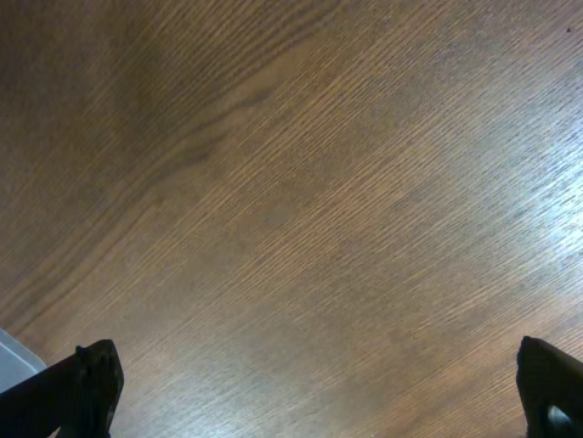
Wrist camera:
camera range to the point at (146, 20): 221 millimeters
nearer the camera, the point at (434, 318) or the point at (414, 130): the point at (414, 130)
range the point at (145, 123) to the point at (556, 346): 306 millimeters
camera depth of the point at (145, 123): 242 millimeters
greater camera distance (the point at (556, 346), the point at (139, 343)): the point at (139, 343)
